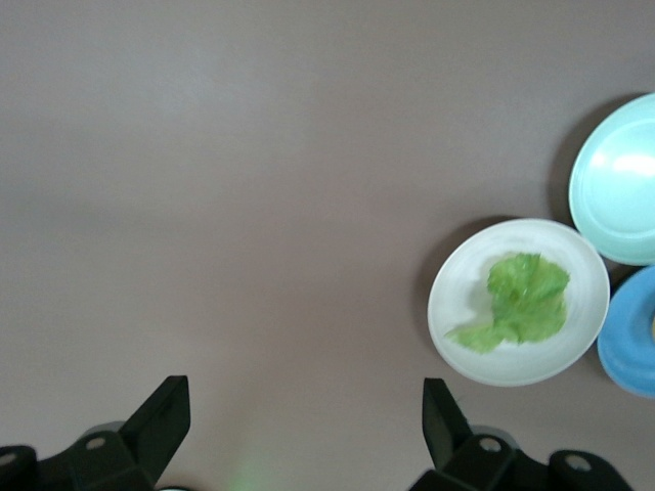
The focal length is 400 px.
Along the viewing direction, how far away is the blue plate at (624, 343)? Measure in cm. Answer in JSON. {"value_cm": 52}
Find the distance between point (379, 274) and the camera. Measure in cm. Answer in JSON. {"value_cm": 52}
Report the depth value at point (177, 187). Measure in cm. Answer in JSON. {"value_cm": 50}
Can you tell how far the lettuce at (521, 299) is from the camera? Measure in cm. Answer in JSON. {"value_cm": 50}
camera to the mint plate at (613, 184) distance pls
Measure in cm. Answer in JSON. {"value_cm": 47}
what depth is point (189, 218) at
Measure in cm. Answer in JSON. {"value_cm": 51}
